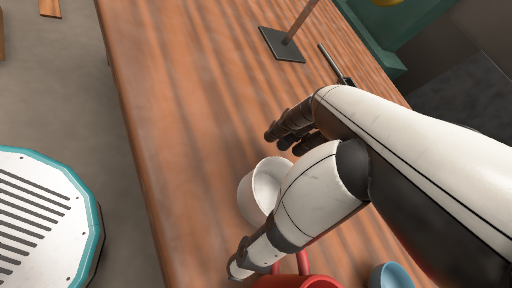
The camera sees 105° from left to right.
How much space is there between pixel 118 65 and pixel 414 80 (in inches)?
117.15

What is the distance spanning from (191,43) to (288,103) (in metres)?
0.217

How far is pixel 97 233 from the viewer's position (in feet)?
2.053

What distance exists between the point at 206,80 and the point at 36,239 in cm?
68.7

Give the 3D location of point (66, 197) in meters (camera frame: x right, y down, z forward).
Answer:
(-0.597, 0.169, 0.624)

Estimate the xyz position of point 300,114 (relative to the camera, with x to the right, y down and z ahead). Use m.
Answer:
(0.043, -0.028, 0.189)

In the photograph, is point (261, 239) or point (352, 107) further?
point (261, 239)

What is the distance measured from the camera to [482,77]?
3.973ft

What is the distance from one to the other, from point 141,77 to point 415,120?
0.311m

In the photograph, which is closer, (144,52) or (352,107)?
(352,107)

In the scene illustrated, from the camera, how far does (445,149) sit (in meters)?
0.068

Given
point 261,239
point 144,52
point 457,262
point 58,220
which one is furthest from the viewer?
point 58,220

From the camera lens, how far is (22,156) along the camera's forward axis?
620 mm

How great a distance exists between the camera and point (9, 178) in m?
0.584

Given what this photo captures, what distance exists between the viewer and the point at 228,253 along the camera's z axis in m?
0.227

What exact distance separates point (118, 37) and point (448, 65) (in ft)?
9.657

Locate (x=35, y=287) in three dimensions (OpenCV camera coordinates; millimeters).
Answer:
(-575, 374, 517)

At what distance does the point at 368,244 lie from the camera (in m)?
0.342

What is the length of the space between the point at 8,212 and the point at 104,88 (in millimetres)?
760

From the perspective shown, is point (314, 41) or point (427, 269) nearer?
point (427, 269)

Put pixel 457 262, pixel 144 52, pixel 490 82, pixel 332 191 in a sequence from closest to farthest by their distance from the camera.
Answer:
pixel 457 262, pixel 332 191, pixel 144 52, pixel 490 82

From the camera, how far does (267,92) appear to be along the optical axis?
0.401 meters

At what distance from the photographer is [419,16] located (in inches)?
57.60
